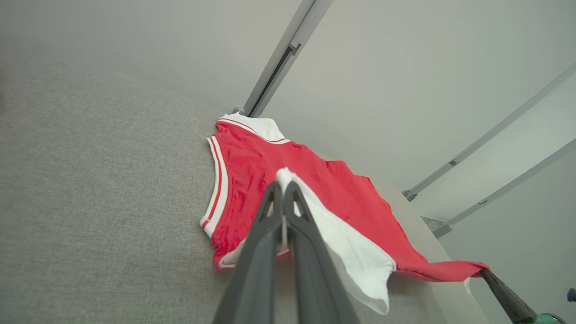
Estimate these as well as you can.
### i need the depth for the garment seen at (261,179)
30.3 cm

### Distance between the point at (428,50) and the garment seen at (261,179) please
74.6 cm

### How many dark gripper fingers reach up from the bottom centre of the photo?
Two fingers

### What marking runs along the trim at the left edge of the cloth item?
The trim is a white band with a red stripe running along it.

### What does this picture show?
A crumpled red and white garment lies on a grey surface, with dark gripper fingers in front of it and another dark tool at the right by its far end.

